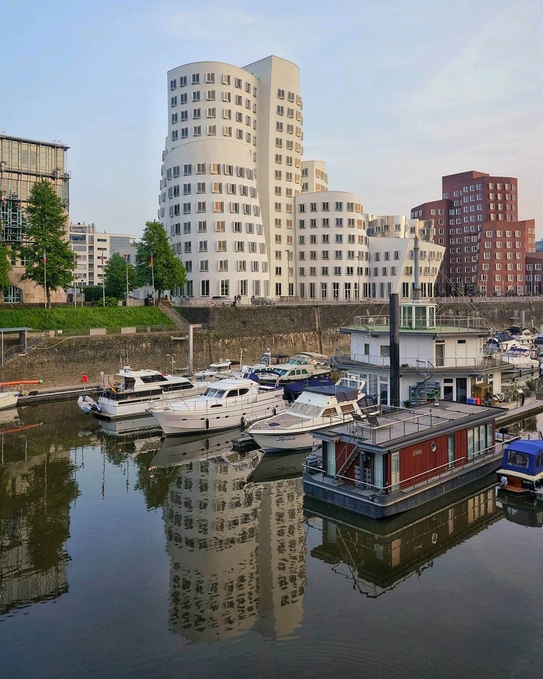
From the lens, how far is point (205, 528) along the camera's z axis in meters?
22.4

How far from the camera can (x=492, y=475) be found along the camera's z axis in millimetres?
28188

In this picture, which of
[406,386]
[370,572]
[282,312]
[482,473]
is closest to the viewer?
[370,572]

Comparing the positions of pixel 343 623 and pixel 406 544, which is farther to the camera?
pixel 406 544

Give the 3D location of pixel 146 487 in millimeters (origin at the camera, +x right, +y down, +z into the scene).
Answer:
(-6394, 7521, 27828)

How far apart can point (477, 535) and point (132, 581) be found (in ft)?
43.7

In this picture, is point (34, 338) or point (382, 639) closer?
point (382, 639)

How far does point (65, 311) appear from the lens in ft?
202

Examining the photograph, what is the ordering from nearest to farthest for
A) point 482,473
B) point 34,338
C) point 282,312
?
point 482,473 < point 34,338 < point 282,312

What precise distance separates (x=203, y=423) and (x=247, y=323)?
1381 inches

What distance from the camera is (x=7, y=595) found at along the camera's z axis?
1762 centimetres

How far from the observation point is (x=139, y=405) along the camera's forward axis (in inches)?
1678

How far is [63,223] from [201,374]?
28296mm

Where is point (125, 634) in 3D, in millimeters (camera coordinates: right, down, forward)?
(-4070, 8259, 15266)

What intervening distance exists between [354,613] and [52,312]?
53.0m

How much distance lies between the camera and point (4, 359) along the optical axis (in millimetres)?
50406

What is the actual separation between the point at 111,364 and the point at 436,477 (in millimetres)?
40797

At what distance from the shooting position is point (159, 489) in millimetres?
27438

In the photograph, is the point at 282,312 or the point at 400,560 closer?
the point at 400,560

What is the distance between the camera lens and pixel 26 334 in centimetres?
5322

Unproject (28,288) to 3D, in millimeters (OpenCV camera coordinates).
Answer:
(-33323, -7010, 75000)

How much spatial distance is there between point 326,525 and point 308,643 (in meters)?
8.13

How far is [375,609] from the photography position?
1659 cm
